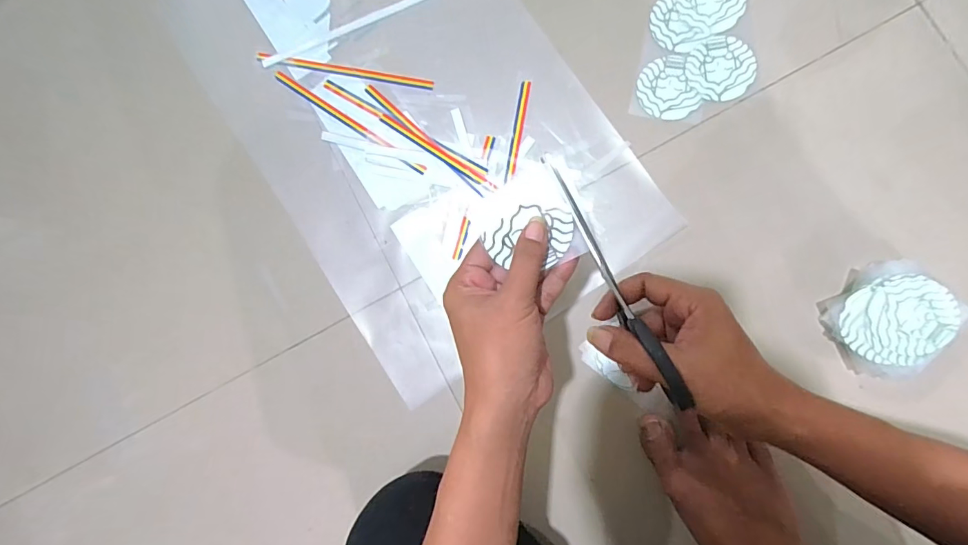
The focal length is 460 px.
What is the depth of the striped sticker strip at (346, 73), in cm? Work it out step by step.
Opposite edges: (257, 55), (434, 86)
True span ≈ 21.0 cm
Span in pixels = √((434 - 257)² + (86 - 55)²) = 180 px
Depth = focal length × true span / span in pixels = 460 × 21.0 / 180 = 53.7 cm
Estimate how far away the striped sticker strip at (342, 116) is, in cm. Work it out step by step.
Opposite edges: (274, 73), (388, 147)
True span ≈ 15.8 cm
Span in pixels = √((388 - 274)² + (147 - 73)²) = 136 px
Depth = focal length × true span / span in pixels = 460 × 15.8 / 136 = 53.4 cm
